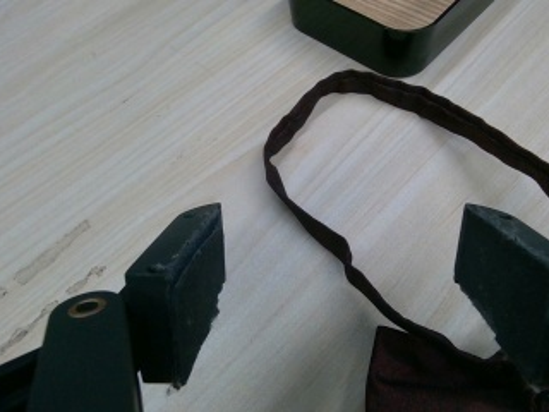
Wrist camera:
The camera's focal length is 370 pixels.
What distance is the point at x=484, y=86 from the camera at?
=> 18.8 centimetres
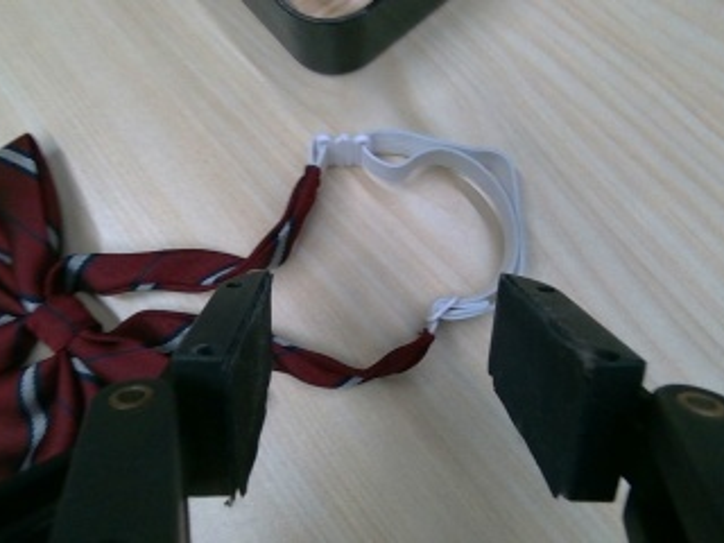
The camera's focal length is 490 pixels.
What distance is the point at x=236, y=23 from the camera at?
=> 17.8 centimetres
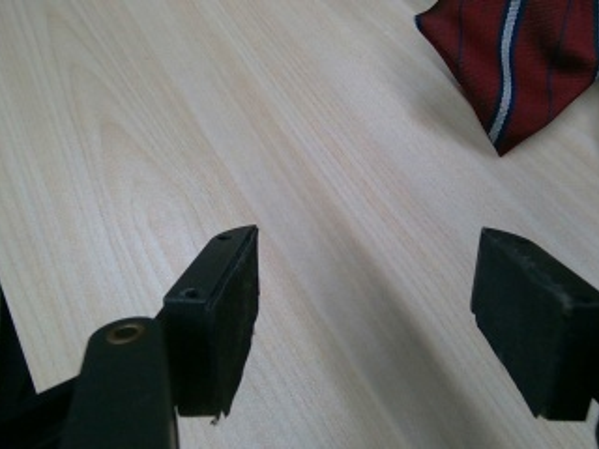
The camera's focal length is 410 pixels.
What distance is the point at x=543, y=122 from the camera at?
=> 14.8 centimetres
